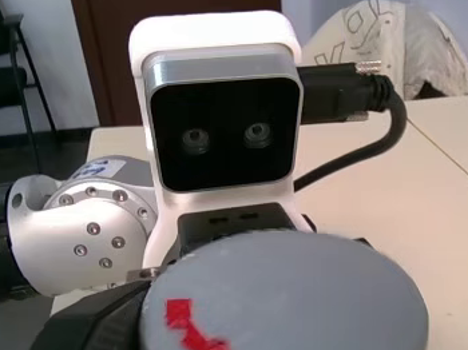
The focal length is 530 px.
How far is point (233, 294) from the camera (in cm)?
8.7
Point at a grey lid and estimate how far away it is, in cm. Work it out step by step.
Location: (324, 322)
Edge pixels: (141, 338), (425, 338)
Apparent span = 425 - 141 = 284 px
Actual span ≈ 4.4 cm
Distance = focal length * actual span / apparent span = 530 * 4.4 / 284 = 8.2 cm
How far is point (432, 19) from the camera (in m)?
1.26
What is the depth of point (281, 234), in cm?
10.4
